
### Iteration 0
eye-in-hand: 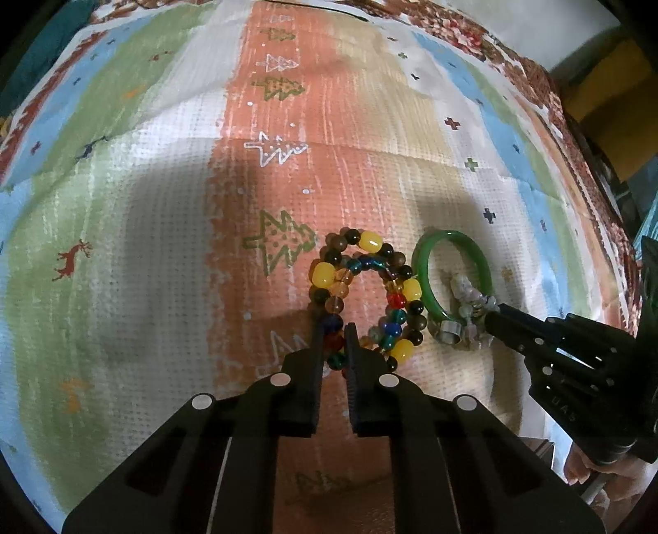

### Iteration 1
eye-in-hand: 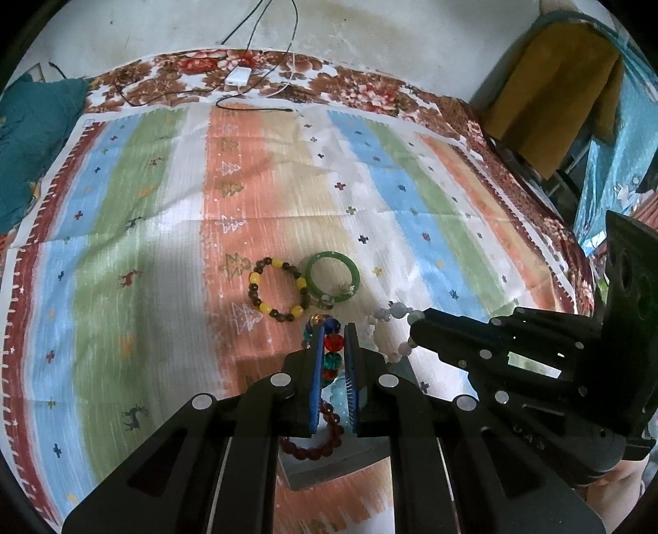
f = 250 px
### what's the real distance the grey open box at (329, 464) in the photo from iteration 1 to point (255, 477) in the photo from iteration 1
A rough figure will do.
roughly 9 inches

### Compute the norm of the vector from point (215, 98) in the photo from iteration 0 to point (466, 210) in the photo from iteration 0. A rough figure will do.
roughly 9 inches

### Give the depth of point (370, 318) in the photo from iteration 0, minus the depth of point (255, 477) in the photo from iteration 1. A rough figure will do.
4 inches

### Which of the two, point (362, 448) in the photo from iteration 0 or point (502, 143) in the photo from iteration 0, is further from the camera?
point (502, 143) in the photo from iteration 0

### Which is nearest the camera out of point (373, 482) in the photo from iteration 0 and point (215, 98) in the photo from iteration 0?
point (373, 482) in the photo from iteration 0

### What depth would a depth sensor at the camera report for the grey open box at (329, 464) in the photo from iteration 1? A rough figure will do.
roughly 8 inches

